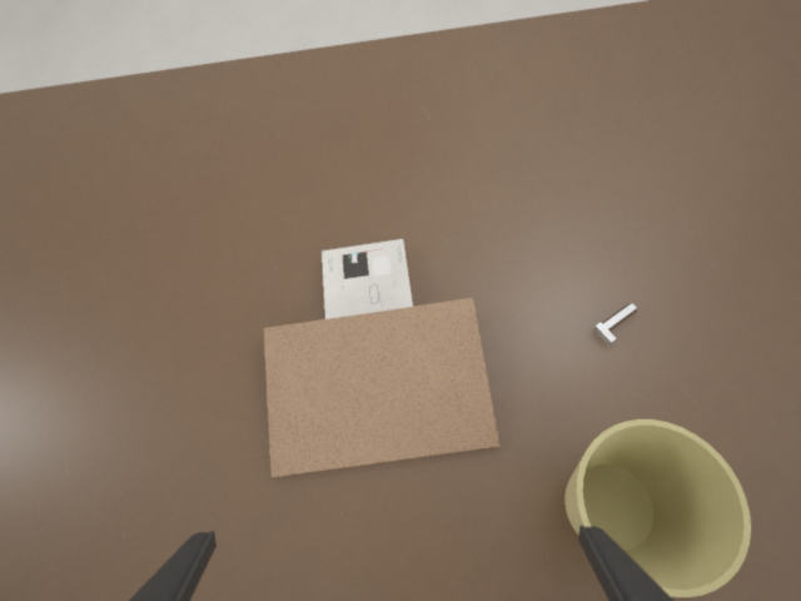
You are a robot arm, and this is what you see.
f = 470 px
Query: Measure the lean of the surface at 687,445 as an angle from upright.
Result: 10 deg
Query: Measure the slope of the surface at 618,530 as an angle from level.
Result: 0 deg
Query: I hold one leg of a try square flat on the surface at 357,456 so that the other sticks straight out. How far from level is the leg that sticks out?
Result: 80 deg
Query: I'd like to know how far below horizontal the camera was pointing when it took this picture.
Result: 64 deg
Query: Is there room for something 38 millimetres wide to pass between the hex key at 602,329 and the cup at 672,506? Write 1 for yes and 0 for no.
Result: 1
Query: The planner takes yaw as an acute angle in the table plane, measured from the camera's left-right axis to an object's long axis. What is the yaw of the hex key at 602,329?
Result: 34 deg
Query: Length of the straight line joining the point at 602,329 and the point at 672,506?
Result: 123 millimetres
